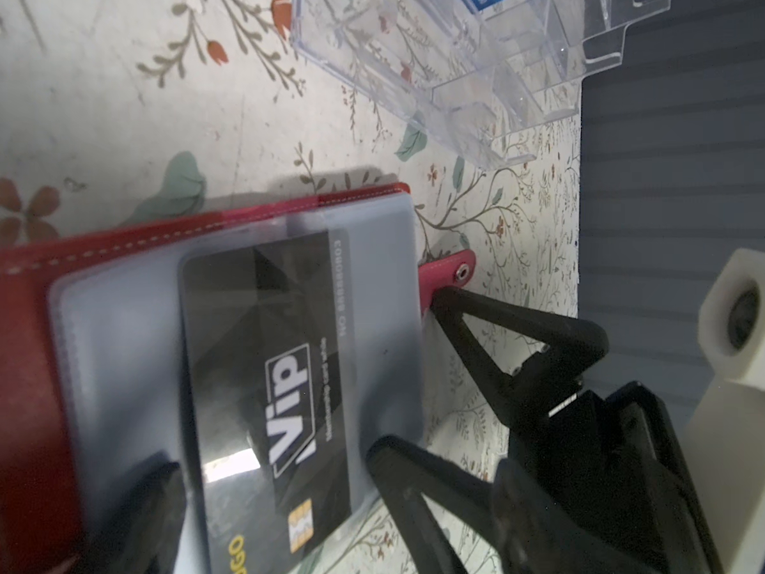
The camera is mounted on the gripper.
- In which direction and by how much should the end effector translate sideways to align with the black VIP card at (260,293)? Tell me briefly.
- From here, 0.7 inches left.
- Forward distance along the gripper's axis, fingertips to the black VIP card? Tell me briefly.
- Something like 1.1 inches.
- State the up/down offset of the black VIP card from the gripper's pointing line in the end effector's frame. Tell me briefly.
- Just 1.1 inches up.
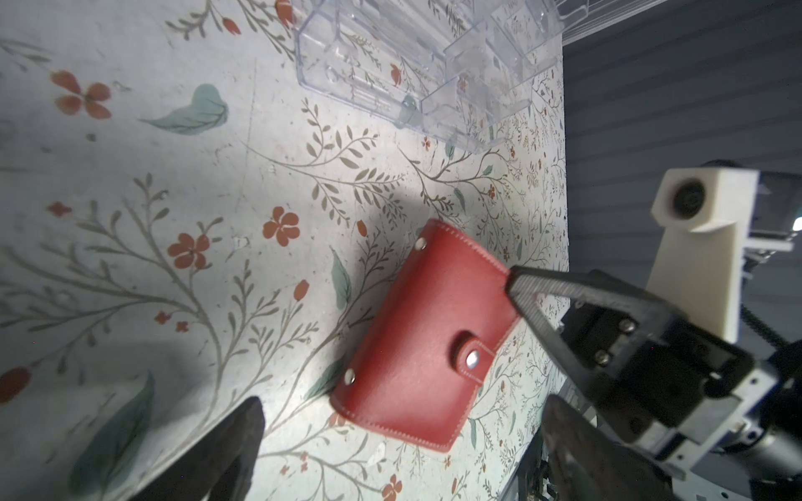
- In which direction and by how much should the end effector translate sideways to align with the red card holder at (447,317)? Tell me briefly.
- From here, 0.9 inches right.
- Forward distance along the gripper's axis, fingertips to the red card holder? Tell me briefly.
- Something like 1.9 inches.
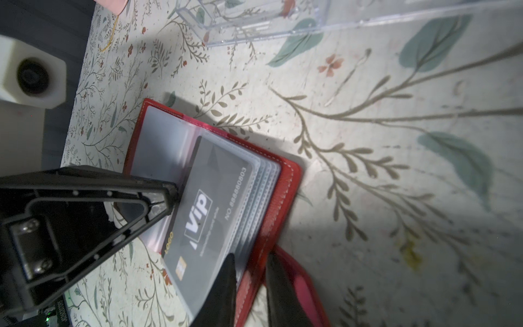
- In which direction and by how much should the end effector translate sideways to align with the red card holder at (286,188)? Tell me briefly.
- From here, 0.6 inches right.
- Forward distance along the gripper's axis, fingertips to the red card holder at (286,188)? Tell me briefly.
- Something like 0.6 inches.
